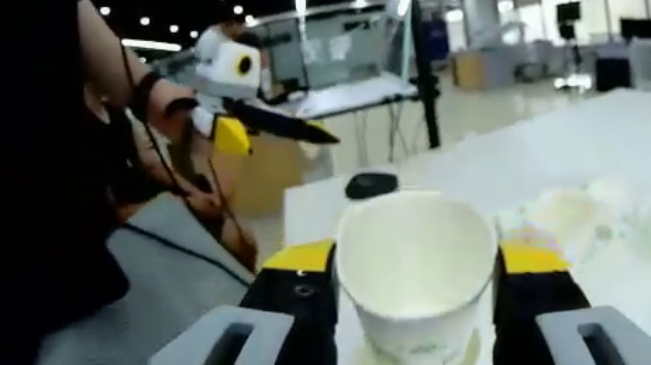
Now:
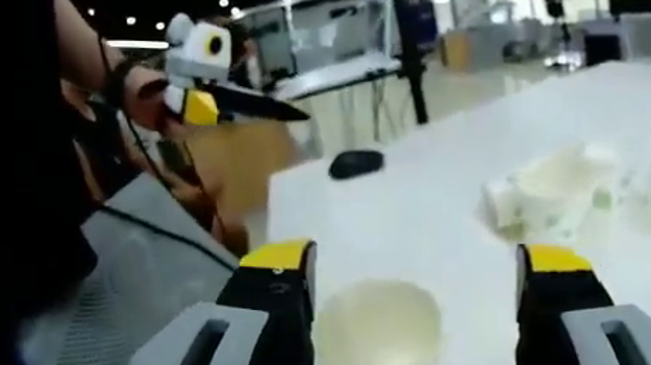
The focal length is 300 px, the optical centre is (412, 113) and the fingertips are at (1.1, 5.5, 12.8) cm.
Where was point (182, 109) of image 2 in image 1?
[211, 133]
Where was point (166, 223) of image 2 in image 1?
[190, 243]
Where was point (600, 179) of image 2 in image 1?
[604, 213]
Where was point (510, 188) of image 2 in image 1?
[519, 221]
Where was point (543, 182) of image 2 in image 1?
[550, 214]
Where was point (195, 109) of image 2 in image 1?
[225, 137]
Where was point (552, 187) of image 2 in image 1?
[559, 219]
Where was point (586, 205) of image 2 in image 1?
[590, 237]
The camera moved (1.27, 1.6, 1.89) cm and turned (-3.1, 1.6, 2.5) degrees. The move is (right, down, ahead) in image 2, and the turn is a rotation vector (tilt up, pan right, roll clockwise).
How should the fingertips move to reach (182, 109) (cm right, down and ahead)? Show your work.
In image 1: (211, 133)
Lens distortion: too large to triangulate
Estimated depth ≈ 22.6 cm
Right of the camera ≈ -22.1 cm
Down from the camera ≈ -0.4 cm
From the fingertips = (right, down, depth) - fingertips = (-22.1, -0.4, 22.6) - (1.1, 5.5, 12.8) = (-23.2, -5.9, 9.8) cm
If I closed now, would that point be between the fingertips? no
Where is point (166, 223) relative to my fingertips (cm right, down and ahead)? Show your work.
In image 1: (190, 243)
Lens distortion: too large to triangulate
Estimated depth ≈ 19.4 cm
Right of the camera ≈ -22.9 cm
Down from the camera ≈ 10.3 cm
From the fingertips = (right, down, depth) - fingertips = (-22.9, 10.3, 19.4) - (1.1, 5.5, 12.8) = (-24.0, 4.8, 6.6) cm
If I closed now, would that point be between the fingertips? no
